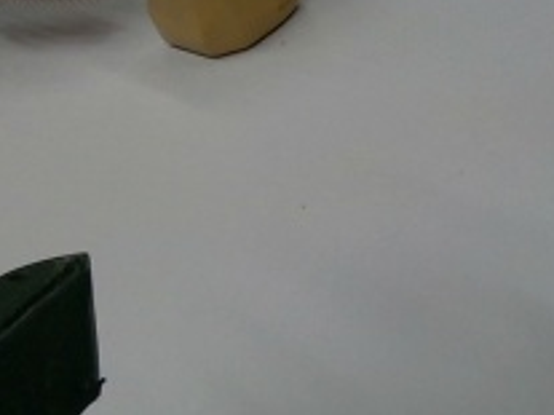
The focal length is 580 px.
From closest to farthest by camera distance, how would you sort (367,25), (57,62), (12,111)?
(367,25), (12,111), (57,62)

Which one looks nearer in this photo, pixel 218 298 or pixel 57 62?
pixel 218 298

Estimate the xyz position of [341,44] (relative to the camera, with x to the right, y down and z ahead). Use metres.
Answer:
(0.034, -0.084, 0.300)

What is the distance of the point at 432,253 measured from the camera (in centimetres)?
19.3

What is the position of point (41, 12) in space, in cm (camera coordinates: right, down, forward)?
(-16.3, -13.6, 42.3)

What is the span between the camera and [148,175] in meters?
0.261

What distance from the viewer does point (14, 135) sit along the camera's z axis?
0.312 metres

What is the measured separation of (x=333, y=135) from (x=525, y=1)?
0.132 metres

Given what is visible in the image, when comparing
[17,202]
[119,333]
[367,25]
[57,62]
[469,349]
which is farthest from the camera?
[57,62]

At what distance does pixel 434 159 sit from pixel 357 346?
0.087 metres

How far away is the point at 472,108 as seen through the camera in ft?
0.790

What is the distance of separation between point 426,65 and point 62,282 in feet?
0.742

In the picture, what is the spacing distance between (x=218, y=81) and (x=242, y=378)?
17.2cm

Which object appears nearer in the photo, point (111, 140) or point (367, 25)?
point (111, 140)

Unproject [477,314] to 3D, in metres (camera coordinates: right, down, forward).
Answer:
(0.061, 0.033, 0.172)

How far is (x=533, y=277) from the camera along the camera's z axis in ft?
0.578

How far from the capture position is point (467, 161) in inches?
8.63

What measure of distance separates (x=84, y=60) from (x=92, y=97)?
0.155ft

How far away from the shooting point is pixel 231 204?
0.766ft

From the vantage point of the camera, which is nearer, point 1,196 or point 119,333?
point 119,333

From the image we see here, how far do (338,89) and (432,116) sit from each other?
50mm

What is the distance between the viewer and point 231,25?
306 mm

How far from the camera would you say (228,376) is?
0.179 m
